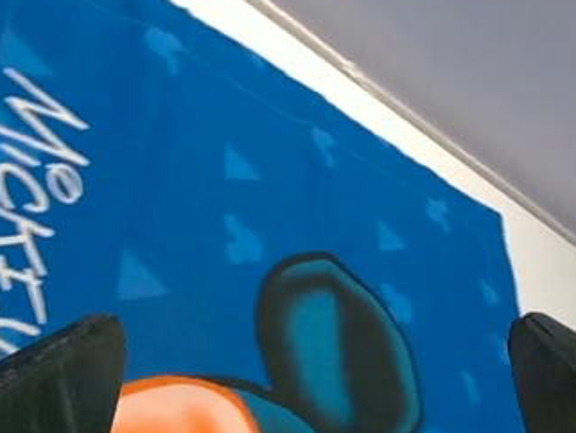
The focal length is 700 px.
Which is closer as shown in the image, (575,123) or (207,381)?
(207,381)

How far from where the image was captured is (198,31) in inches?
20.63

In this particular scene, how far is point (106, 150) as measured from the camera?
41.3 centimetres

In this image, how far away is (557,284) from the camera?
80.1 centimetres

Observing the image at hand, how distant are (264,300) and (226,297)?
0.102 ft

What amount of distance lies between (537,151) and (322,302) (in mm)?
441

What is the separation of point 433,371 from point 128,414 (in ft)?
0.897

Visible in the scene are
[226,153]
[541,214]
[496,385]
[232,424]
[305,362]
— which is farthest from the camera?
[541,214]

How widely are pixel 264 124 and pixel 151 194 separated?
0.451 ft

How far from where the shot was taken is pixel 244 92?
532mm

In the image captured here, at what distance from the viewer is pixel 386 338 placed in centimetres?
51.5

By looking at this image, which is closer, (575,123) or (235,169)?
(235,169)

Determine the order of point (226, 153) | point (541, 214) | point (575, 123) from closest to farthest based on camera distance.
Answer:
point (226, 153), point (575, 123), point (541, 214)

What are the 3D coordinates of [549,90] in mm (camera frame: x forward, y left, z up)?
(726, -277, 132)

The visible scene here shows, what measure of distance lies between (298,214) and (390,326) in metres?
0.110

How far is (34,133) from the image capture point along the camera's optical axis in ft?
1.260

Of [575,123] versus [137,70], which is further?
[575,123]

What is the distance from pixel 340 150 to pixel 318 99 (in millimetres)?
48

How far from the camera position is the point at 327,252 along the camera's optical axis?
0.513 m

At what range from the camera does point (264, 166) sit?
508 millimetres

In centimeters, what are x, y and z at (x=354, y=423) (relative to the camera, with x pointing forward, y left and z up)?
(45.0, -4.3, -13.5)

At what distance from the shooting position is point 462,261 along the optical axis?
0.653 metres

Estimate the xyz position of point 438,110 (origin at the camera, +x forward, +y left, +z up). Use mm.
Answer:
(754, -163, 114)
